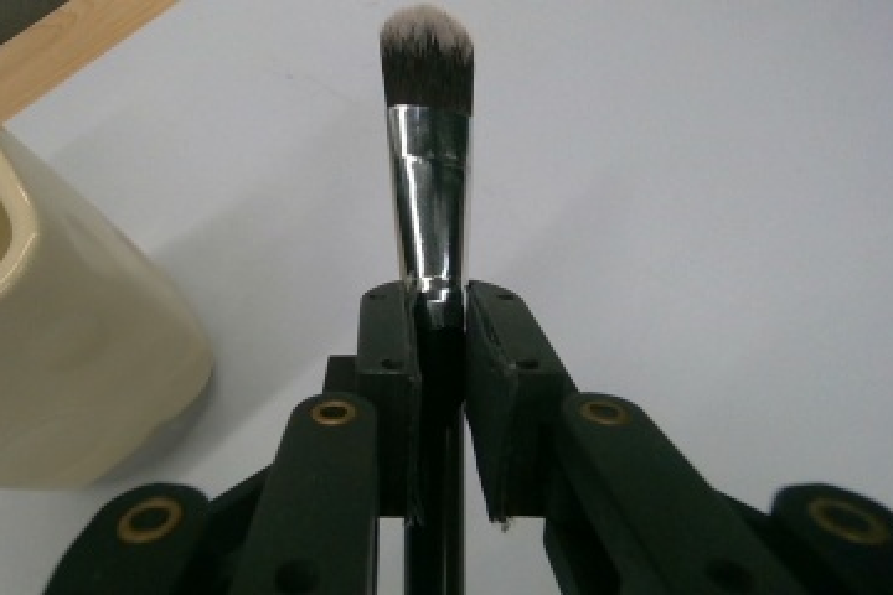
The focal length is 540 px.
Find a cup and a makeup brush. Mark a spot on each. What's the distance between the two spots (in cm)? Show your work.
Cup: pixel (33, 353), depth ~ 13.4 cm
Makeup brush: pixel (422, 40), depth ~ 9.3 cm
Difference across the image ~ 11.1 cm
Depth difference = 13.4 - 9.3 = 4.1 cm
Distance = sqrt(difference across the image**2 + depth difference**2) = sqrt(11.1**2 + 4.1**2) = 11.8 cm
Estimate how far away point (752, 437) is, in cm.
18.2
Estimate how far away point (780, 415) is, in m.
0.184
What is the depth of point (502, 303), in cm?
9.3
